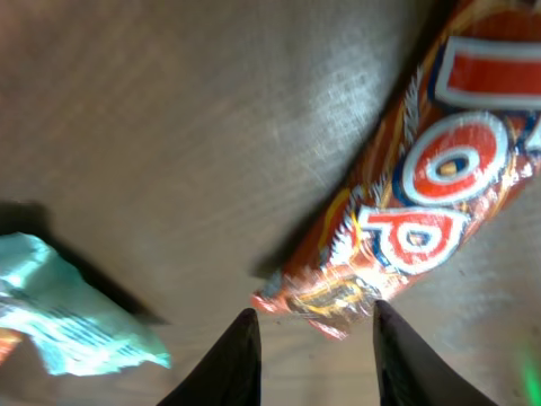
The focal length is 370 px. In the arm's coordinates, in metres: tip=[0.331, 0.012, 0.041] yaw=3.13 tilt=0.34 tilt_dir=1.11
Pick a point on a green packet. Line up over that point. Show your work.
Green packet: pixel (17, 287)
Going straight down, the gripper lands at: (322, 235)
Offset right in the image ≈ -0.136 m
Offset up in the image ≈ -0.051 m
Image right, in the arm's axes = (cos(yaw), sin(yaw)) = (cos(3.13), sin(3.13)) = (-1.000, 0.012)
Image up, in the arm's axes = (-sin(yaw), cos(yaw)) = (-0.012, -1.000)
Move = offset right * image right + offset up * image up = -0.136 * (-1.000, 0.012) + (-0.051) * (-0.012, -1.000) = (0.137, 0.049) m
New position = tip + move = (0.331, 0.012) + (0.137, 0.049) = (0.468, 0.061) m
Length of the move = sqrt(0.137^2 + 0.049^2) = 0.145 m
Lined up before moving (within 0.02 m)? 0.145 >= 0.02, so no
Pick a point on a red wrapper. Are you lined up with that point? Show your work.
Red wrapper: pixel (532, 68)
Going straight down, the gripper lands at: (322, 235)
Offset right in the image ≈ 0.039 m
Offset up in the image ≈ 0.061 m
Image right, in the arm's axes = (cos(yaw), sin(yaw)) = (cos(3.13), sin(3.13)) = (-1.000, 0.012)
Image up, in the arm's axes = (-sin(yaw), cos(yaw)) = (-0.012, -1.000)
Move = offset right * image right + offset up * image up = 0.039 * (-1.000, 0.012) + 0.061 * (-0.012, -1.000) = (-0.040, -0.061) m
New position = tip + move = (0.331, 0.012) + (-0.040, -0.061) = (0.291, -0.049) m
Length of the move = sqrt((-0.040)^2 + (-0.061)^2) = 0.073 m
Lined up (within 0.02 m)? 0.073 >= 0.02, so no
